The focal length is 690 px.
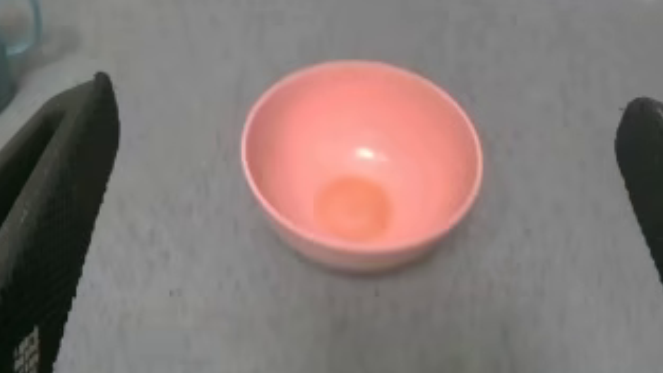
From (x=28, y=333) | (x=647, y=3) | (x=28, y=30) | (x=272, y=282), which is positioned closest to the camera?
(x=28, y=333)

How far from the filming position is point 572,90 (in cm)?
56.6

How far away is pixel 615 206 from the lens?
19.46 inches

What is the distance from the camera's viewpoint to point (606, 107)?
55.6cm

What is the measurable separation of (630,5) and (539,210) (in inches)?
11.00

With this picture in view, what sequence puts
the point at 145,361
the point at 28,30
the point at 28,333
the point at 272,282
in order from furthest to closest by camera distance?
the point at 28,30
the point at 272,282
the point at 145,361
the point at 28,333

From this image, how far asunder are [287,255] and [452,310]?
11.1 cm

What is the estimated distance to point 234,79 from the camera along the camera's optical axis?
554 millimetres

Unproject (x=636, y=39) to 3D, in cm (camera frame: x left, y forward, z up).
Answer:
(-27.1, 61.2, 13.1)

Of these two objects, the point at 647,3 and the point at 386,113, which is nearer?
the point at 386,113

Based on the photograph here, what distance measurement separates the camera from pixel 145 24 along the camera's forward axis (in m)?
0.592

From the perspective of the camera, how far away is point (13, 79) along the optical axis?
54.4cm

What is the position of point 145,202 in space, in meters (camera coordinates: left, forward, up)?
(0.130, 0.476, -0.011)

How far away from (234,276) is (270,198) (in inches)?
2.16

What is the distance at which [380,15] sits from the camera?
0.615m

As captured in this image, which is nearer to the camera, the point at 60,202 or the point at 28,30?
the point at 60,202

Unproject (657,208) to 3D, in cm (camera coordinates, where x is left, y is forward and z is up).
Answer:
(-5.2, 11.2, -0.3)

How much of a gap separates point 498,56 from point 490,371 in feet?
0.938

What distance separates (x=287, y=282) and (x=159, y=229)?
0.310 feet

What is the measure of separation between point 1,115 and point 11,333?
494 mm

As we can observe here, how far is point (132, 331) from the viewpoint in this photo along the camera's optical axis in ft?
1.367

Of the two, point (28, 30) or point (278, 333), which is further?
point (28, 30)

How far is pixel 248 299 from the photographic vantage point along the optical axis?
0.434 metres
